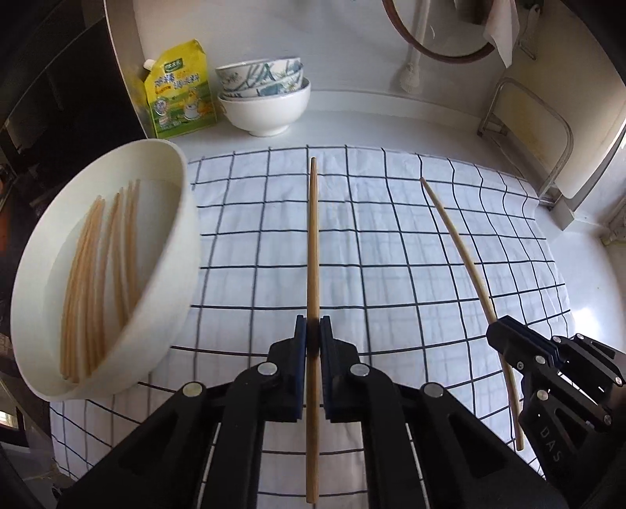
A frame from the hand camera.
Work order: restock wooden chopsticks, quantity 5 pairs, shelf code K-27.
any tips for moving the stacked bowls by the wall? Lift them one at a time from the top with a gentle grip, since they look like ceramic and could chip.
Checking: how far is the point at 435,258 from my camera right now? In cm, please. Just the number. 21.9
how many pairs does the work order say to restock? The work order says to restock 5 pairs.
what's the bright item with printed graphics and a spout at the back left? It's a yellow and green flexible pouch with a white cap, likely some kind of household product refill.
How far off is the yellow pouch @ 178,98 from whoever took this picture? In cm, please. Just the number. 30.1
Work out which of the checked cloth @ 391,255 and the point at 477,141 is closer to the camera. checked cloth @ 391,255
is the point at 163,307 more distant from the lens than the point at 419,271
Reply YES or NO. NO
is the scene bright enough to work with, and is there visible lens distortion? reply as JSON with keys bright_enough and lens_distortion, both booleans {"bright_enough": true, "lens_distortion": true}
